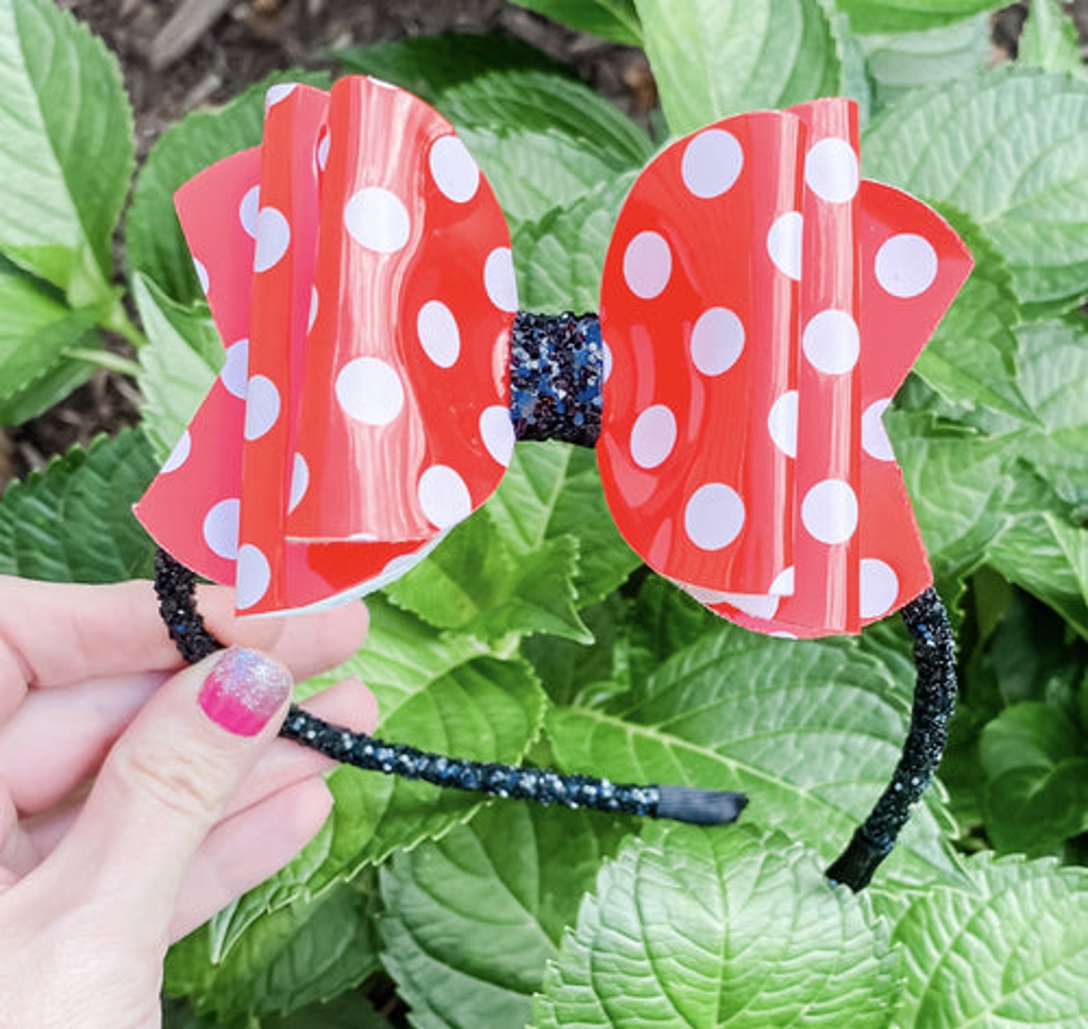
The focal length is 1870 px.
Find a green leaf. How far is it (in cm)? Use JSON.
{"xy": [767, 736], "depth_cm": 39.7}
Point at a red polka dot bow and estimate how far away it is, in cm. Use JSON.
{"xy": [686, 364], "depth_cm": 27.5}
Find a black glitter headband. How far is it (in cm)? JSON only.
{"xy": [573, 418], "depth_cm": 28.3}
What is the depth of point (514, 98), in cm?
50.6
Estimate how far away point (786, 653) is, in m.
0.401
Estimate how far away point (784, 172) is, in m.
0.258
